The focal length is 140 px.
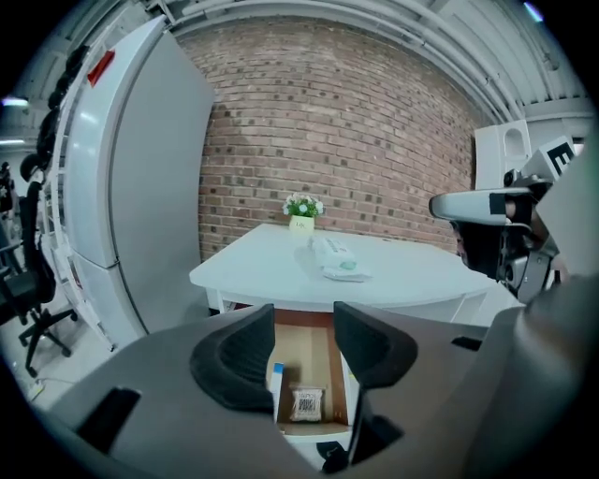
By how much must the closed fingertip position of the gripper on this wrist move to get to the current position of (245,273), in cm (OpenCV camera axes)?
(-11.6, 1.7, 15.4)

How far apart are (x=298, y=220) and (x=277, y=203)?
0.626ft

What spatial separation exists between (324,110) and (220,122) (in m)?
0.602

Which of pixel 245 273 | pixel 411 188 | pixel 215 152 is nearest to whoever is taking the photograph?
pixel 245 273

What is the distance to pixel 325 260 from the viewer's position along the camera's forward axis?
0.900 feet

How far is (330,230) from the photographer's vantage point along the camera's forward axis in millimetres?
828

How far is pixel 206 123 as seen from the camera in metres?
0.550

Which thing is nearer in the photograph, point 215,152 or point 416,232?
point 215,152

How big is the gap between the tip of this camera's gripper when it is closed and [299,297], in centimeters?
12.2

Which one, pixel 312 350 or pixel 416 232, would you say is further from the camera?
pixel 416 232

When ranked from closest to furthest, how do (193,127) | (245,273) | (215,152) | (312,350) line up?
(245,273) < (312,350) < (193,127) < (215,152)

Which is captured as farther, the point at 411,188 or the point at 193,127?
the point at 411,188

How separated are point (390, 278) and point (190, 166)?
91.5 centimetres

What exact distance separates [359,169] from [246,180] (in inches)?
25.54

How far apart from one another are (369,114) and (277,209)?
817mm

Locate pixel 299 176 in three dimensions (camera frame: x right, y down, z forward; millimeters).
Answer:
(-2, -339, 738)

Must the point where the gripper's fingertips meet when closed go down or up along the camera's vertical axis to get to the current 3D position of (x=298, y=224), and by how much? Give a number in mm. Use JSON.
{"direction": "up", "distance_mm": 116}

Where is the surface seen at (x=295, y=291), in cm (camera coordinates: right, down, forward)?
(-0.9, 9.2, 23.3)

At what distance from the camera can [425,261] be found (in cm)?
47.5

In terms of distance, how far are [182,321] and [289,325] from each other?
64.8cm

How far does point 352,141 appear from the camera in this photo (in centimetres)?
69.4

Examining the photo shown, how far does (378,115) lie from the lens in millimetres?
646

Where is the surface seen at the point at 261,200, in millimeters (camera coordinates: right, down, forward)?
(-216, -209, 760)

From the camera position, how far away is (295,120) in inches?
25.53

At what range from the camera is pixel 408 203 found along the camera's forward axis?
2.653 ft

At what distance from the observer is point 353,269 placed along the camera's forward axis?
26.0 cm

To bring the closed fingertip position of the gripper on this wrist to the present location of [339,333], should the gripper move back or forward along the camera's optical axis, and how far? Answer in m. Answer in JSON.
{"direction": "back", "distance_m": 0.026}
